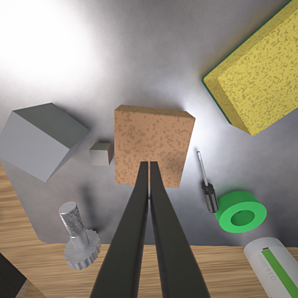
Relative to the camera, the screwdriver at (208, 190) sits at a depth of 7 inches.
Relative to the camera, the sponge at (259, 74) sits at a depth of 4 inches.
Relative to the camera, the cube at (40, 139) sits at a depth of 4 inches.
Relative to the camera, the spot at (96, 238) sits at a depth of 8 inches.
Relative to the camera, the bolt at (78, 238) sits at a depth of 7 inches.
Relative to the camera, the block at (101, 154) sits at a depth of 6 inches.
